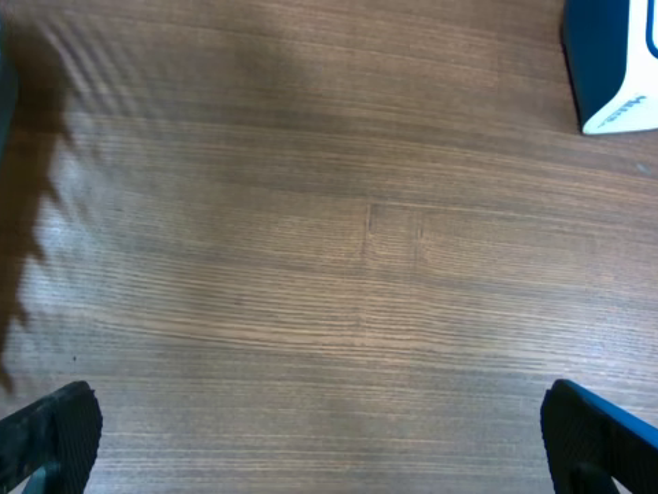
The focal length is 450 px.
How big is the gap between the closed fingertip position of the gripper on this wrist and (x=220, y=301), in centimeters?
18.8

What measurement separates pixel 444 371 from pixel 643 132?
9.74 inches

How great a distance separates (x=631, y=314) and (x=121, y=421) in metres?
0.346

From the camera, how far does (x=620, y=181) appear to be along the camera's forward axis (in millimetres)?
336

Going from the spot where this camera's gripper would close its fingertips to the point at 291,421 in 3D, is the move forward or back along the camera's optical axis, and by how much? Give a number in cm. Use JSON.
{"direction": "forward", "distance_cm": 17.2}

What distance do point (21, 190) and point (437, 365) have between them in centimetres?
27.9

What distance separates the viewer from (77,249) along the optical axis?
26.2 centimetres

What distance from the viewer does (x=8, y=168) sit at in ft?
0.864

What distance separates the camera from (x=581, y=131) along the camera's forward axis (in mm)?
334

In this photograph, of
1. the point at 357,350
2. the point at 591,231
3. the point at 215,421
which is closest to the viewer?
the point at 215,421

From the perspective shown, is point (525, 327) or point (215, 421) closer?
point (215, 421)

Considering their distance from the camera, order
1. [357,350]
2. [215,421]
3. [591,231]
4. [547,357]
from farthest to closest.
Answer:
[591,231] > [547,357] > [357,350] > [215,421]

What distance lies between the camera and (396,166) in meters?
0.306

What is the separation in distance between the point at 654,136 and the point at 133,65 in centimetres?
38.8

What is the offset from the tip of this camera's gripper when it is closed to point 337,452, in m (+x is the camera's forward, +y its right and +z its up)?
(0.174, 0.007, -0.090)

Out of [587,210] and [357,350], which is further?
[587,210]

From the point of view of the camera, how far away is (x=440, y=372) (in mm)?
288

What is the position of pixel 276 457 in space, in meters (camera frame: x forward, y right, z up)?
(0.262, -0.031, -0.125)

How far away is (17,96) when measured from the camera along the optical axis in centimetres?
27.0

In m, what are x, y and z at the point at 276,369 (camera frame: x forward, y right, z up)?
(0.271, -0.032, -0.075)

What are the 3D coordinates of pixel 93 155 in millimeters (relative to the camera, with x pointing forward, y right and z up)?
(273, -146, 56)

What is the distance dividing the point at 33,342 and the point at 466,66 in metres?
0.339

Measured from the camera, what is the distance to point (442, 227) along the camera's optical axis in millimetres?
305

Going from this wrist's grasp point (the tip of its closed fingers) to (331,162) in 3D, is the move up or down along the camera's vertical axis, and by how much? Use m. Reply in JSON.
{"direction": "up", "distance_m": 0.090}

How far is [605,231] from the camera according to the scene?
1.070ft

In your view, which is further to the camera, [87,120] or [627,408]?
[627,408]

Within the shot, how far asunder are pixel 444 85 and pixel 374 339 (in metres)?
0.188
